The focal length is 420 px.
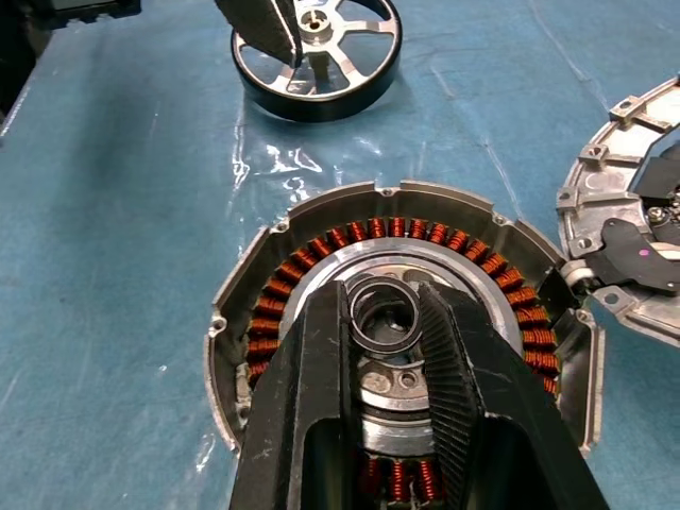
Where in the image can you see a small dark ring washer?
(383, 345)

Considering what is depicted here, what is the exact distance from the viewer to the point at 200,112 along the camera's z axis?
21.3 cm

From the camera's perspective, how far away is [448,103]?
0.670 ft

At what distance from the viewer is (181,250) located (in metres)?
0.159

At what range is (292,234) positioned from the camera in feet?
0.402

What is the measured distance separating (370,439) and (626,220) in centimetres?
8.3

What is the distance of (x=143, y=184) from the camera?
18.2cm

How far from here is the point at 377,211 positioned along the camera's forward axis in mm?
129

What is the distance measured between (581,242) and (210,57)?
8.88 inches

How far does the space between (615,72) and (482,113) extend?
79 mm

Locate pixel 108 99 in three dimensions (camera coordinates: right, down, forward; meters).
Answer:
(-0.123, -0.086, 0.225)

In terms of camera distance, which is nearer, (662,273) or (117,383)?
(662,273)

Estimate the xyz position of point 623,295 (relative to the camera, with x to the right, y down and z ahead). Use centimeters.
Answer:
(6.5, 0.9, 9.4)

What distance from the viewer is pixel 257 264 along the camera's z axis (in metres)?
0.115

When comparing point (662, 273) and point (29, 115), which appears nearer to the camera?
point (662, 273)

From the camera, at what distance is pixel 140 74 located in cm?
23.9

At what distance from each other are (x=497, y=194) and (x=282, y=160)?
92 millimetres

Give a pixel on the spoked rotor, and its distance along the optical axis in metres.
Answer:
[340,64], 0.193 metres
